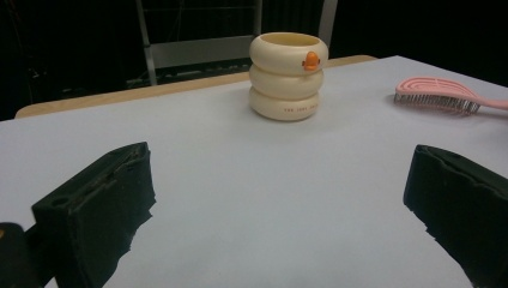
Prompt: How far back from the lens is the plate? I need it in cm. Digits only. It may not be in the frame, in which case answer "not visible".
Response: not visible

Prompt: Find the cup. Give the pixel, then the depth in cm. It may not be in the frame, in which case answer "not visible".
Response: (x=289, y=75), 32 cm

